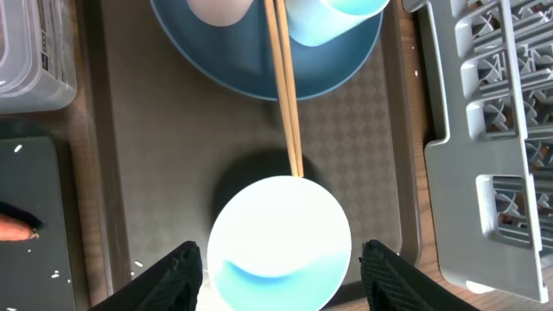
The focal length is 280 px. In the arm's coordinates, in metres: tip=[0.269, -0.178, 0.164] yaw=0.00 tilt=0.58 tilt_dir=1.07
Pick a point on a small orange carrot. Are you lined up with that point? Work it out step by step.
Small orange carrot: pixel (15, 231)
Going straight down, the gripper lands at: (228, 206)
Offset right in the image ~ -0.150 m
Offset up in the image ~ -0.019 m
Image right, in the arm's axes = (cos(yaw), sin(yaw)) = (cos(0.00), sin(0.00)) = (1.000, 0.000)
Image up, in the arm's axes = (-sin(yaw), cos(yaw)) = (0.000, 1.000)
Move = offset right * image right + offset up * image up = -0.150 * (1.000, 0.000) + (-0.019) * (0.000, 1.000) = (-0.150, -0.019) m
New position = tip + move = (0.269, -0.178) + (-0.150, -0.019) = (0.119, -0.197) m
Length of the move = sqrt((-0.150)**2 + (-0.019)**2) = 0.151 m
Lined up (within 0.02 m)? 0.151 >= 0.02, so no
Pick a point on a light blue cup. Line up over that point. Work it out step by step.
Light blue cup: pixel (321, 18)
Going straight down, the gripper lands at: (228, 206)
Offset right in the image ~ 0.067 m
Offset up in the image ~ 0.148 m
Image right, in the arm's axes = (cos(yaw), sin(yaw)) = (cos(0.00), sin(0.00)) = (1.000, 0.000)
Image up, in the arm's axes = (-sin(yaw), cos(yaw)) = (0.000, 1.000)
Move = offset right * image right + offset up * image up = 0.067 * (1.000, 0.000) + 0.148 * (0.000, 1.000) = (0.067, 0.148) m
New position = tip + move = (0.269, -0.178) + (0.067, 0.148) = (0.336, -0.030) m
Length of the move = sqrt(0.067**2 + 0.148**2) = 0.162 m
Lined up already (within 0.02 m)? 0.162 >= 0.02, so no
